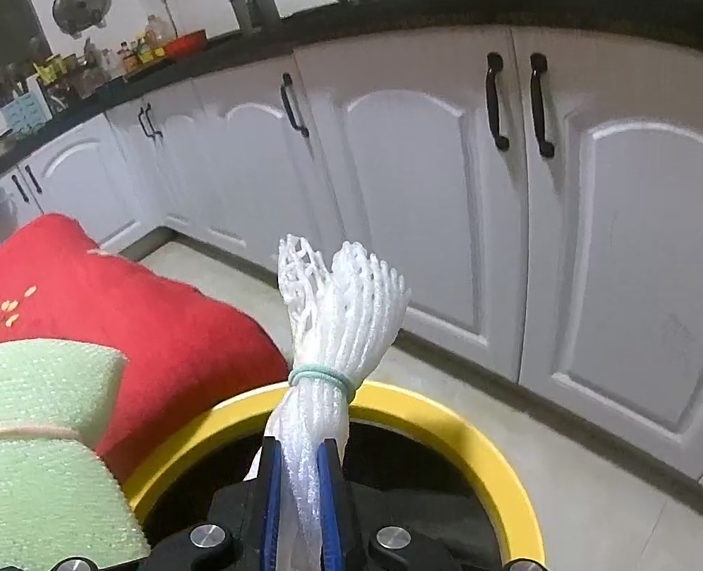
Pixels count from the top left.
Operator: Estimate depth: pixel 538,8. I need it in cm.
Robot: 35.8
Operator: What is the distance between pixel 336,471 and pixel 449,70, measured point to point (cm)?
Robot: 53.5
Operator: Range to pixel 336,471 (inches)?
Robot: 4.0
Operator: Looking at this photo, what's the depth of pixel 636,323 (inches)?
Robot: 19.5
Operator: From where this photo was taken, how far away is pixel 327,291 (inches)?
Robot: 6.3
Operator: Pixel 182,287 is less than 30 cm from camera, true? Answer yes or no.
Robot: No.
